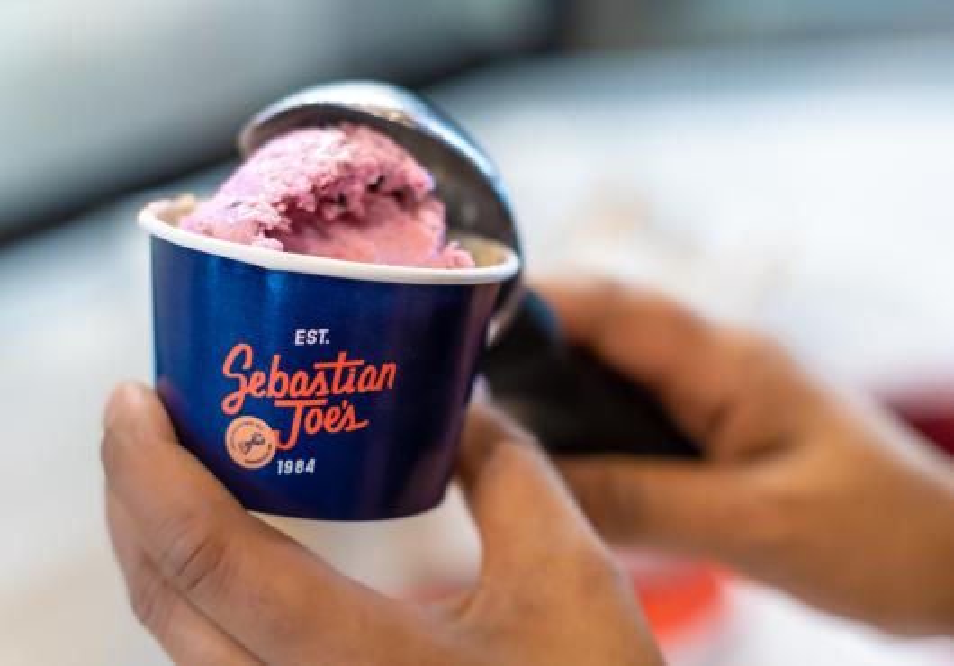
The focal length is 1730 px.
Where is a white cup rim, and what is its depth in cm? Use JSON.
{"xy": [328, 265], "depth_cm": 38.9}
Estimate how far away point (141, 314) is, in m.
0.696
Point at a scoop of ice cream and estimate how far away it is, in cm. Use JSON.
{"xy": [332, 200], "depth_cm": 42.3}
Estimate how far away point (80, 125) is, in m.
0.739
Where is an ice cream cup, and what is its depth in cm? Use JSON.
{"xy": [315, 368], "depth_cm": 40.0}
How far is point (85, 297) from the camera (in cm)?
70.3
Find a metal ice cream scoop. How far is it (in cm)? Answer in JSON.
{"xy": [521, 315], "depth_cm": 51.7}
